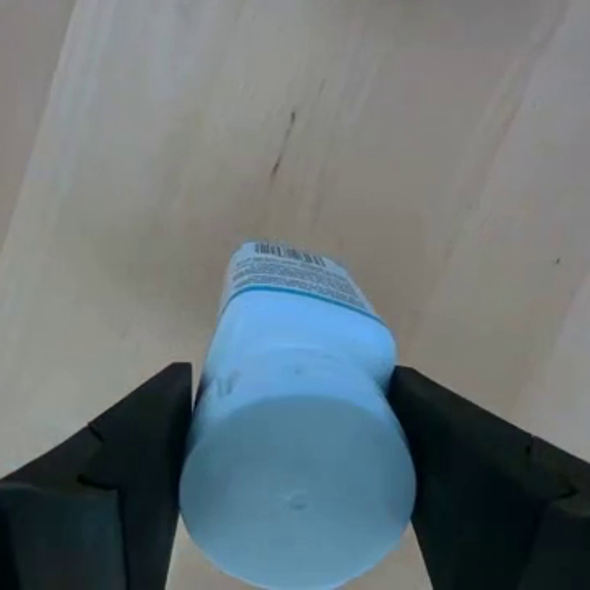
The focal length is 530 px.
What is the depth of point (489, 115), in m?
0.17
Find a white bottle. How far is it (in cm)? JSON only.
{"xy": [295, 451], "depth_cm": 8.6}
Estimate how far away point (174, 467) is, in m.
0.08
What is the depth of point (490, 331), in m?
0.19
